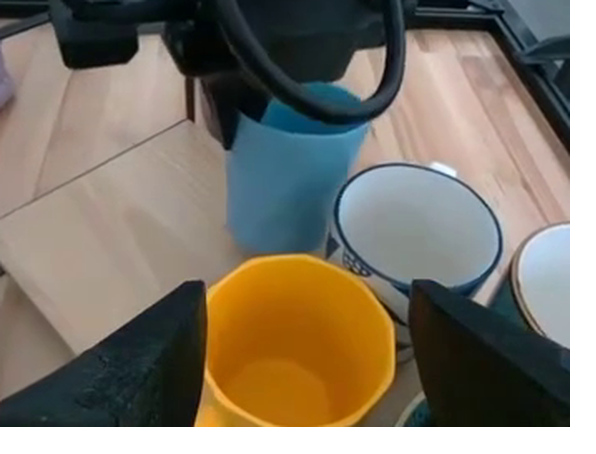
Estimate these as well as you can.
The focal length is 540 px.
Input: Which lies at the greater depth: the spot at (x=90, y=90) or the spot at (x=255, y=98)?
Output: the spot at (x=90, y=90)
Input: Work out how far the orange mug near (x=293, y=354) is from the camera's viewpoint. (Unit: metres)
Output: 0.313 metres
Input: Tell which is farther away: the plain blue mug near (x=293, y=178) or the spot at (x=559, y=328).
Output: the plain blue mug near (x=293, y=178)
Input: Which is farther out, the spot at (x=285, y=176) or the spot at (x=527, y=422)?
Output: the spot at (x=285, y=176)
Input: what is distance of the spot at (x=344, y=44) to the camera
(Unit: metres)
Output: 0.227 metres
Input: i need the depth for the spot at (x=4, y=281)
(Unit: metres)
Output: 0.404 metres
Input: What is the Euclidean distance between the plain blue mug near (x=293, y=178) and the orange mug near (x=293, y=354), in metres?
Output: 0.102 metres
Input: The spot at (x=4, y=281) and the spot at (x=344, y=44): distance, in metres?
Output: 0.324 metres
